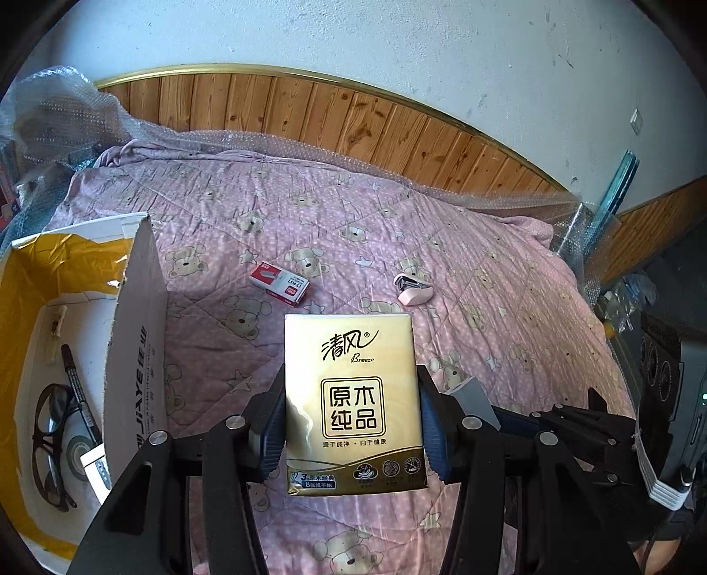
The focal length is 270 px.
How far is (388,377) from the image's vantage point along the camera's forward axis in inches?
3.88

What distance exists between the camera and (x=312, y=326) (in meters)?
0.106

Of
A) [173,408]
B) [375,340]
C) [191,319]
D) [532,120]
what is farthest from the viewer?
[532,120]

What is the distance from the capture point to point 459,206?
2.356ft

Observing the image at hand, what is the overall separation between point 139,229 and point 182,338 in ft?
0.423

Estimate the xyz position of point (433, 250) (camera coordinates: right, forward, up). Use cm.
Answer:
(15.5, 51.1, 9.7)

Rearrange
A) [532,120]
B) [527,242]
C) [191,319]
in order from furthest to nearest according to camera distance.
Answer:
[527,242]
[532,120]
[191,319]

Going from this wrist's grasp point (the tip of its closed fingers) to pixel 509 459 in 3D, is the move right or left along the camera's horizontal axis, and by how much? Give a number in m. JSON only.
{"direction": "right", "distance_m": 0.046}

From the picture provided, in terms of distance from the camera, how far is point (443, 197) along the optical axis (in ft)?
2.289

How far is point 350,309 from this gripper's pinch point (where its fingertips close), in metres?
0.227

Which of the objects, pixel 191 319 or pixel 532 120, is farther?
pixel 532 120

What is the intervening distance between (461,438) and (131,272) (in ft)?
0.759

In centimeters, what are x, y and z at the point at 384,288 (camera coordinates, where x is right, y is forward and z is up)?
(4.6, 40.2, 1.8)

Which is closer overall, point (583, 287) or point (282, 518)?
point (282, 518)

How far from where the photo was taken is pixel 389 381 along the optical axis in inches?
3.86

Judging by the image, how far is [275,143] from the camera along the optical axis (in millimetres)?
529

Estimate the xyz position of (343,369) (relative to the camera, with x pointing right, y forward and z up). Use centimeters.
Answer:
(-0.4, 9.9, -2.6)

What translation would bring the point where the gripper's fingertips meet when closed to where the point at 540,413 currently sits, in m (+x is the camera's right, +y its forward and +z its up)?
(0.129, 0.012, -0.043)

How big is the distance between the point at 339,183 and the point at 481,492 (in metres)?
0.614

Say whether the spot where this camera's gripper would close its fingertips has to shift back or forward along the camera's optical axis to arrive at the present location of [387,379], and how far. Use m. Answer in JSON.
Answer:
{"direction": "back", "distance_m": 0.032}

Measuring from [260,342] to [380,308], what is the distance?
0.167 m

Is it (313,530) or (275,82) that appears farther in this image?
(275,82)

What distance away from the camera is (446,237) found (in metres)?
0.564

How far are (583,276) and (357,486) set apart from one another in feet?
3.821

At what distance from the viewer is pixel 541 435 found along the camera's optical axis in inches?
2.51

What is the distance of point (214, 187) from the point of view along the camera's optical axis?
44.3 cm

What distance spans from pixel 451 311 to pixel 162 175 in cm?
62.6
